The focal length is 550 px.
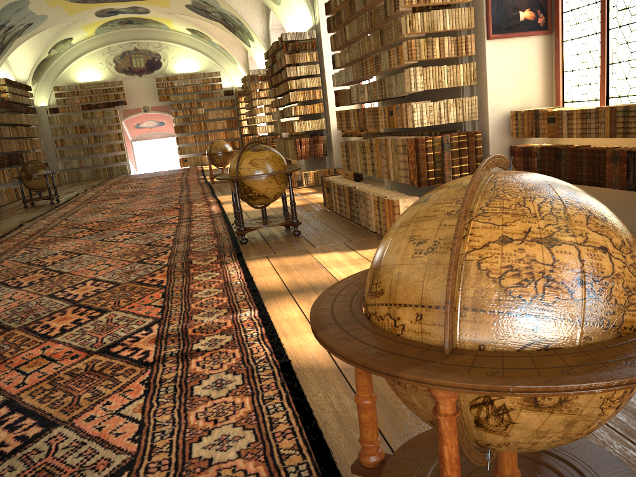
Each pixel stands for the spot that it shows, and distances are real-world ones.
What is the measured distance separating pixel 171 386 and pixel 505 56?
548 centimetres

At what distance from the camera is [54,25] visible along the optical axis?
23.8 metres

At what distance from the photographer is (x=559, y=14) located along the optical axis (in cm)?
646

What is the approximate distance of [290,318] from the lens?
4.71 metres

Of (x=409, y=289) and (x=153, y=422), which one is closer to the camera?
(x=409, y=289)

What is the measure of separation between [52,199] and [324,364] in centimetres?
1621

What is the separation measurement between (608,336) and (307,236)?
6.72 metres

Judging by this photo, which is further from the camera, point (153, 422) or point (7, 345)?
point (7, 345)

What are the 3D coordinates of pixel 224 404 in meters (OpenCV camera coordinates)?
(-0.56, 0.93, 3.30)

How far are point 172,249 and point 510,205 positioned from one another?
278 inches

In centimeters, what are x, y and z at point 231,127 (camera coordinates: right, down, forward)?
(-474, -671, 3015)

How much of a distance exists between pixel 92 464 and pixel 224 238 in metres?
5.77

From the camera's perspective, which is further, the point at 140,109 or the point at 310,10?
the point at 140,109

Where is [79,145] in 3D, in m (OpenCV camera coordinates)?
(-12.71, -5.58, 29.39)

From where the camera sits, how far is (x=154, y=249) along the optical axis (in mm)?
8275

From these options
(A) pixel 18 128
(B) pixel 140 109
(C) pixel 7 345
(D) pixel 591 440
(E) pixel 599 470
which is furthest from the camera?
(B) pixel 140 109

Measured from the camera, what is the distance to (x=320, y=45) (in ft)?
45.9

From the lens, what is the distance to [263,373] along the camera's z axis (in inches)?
144

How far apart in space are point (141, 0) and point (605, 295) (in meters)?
25.8

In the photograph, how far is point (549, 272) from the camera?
1414 mm

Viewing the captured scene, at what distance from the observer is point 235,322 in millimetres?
4687

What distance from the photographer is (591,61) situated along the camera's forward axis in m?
6.15

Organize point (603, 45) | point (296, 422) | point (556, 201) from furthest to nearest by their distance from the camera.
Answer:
point (603, 45), point (296, 422), point (556, 201)
